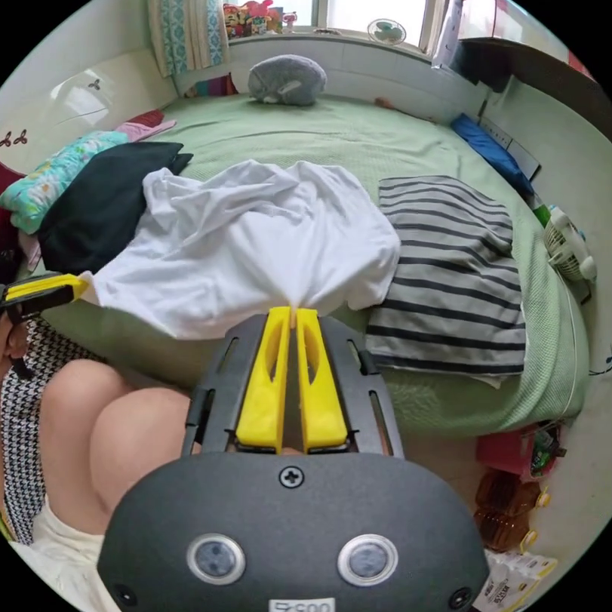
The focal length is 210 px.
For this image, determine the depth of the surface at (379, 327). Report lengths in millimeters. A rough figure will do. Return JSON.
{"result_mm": 260}
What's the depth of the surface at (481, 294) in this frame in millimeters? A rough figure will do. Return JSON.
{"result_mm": 250}
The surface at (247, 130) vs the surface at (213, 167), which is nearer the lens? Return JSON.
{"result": "surface at (213, 167)"}
